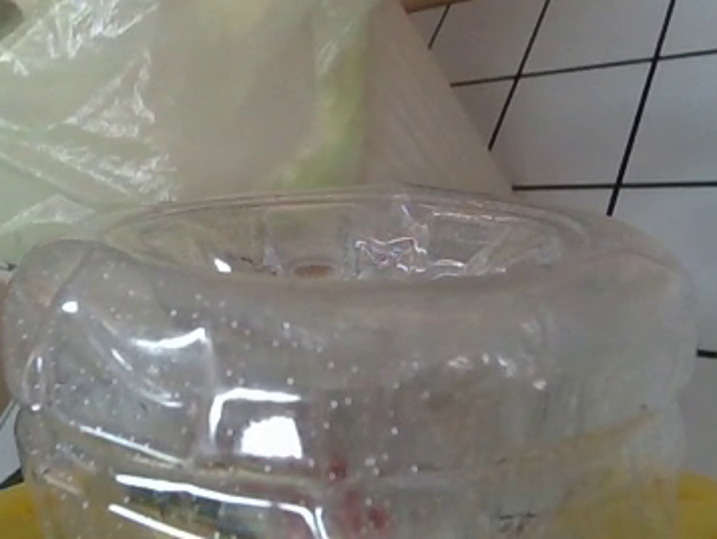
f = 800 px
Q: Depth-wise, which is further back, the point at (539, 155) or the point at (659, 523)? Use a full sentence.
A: Ranking the point at (539, 155) and the point at (659, 523) by depth, the farther comes out as the point at (539, 155).
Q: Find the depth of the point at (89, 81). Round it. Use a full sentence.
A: The point at (89, 81) lies at roughly 24 centimetres from the camera.
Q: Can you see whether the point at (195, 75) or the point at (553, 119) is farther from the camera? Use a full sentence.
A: In this photo, of the point at (195, 75) and the point at (553, 119), the more distant one is the point at (553, 119).
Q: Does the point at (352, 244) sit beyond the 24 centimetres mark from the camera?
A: no
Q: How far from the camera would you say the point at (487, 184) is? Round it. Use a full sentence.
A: From the viewpoint of this photo, the point at (487, 184) is 44 centimetres away.
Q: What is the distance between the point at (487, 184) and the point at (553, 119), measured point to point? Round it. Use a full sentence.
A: Going straight from the point at (487, 184) to the point at (553, 119) covers 12 centimetres.
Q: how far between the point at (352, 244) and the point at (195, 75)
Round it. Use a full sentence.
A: Measured point to point, the point at (352, 244) and the point at (195, 75) are 11 centimetres apart.
